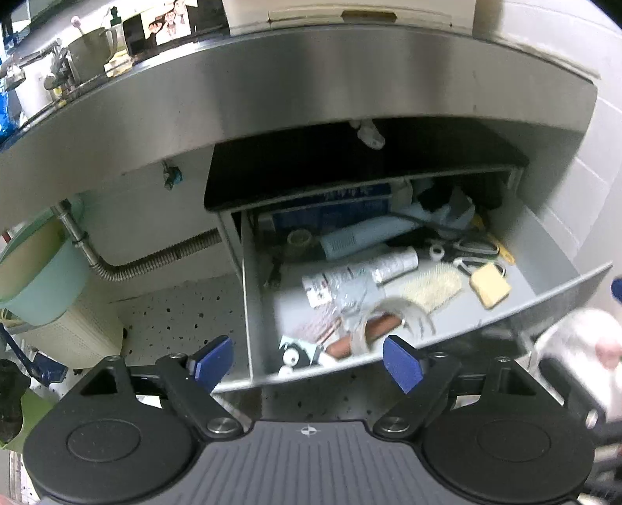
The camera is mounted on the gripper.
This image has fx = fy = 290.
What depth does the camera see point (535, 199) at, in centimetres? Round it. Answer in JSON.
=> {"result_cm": 36}
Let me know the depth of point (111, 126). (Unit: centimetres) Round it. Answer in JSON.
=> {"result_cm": 15}
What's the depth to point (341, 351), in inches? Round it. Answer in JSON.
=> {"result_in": 12}
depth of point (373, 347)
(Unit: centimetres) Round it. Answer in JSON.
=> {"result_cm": 32}
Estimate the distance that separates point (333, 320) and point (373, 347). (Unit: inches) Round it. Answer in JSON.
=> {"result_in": 2}
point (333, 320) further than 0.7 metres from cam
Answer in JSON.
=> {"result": false}
